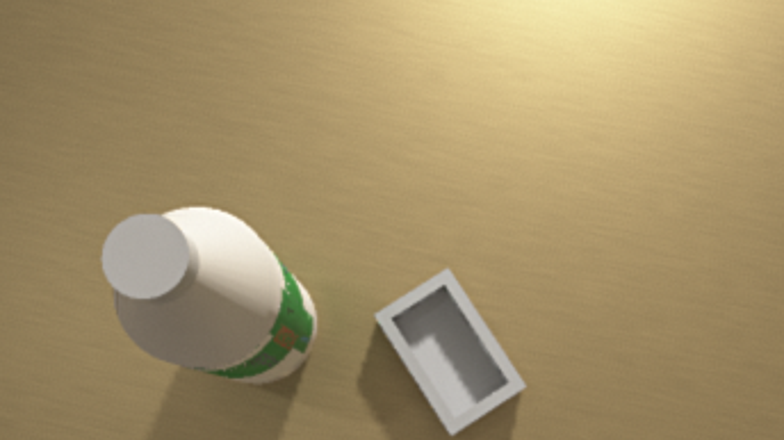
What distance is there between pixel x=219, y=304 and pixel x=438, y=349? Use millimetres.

172

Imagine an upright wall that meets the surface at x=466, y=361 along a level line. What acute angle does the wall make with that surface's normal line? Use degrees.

0

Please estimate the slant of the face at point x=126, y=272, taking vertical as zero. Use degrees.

90

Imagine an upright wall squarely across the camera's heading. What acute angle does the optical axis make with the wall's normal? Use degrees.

75

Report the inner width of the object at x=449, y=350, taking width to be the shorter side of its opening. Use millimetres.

35

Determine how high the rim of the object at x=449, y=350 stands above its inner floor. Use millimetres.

16

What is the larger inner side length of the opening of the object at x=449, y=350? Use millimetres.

64

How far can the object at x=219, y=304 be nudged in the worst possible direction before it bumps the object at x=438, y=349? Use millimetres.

34

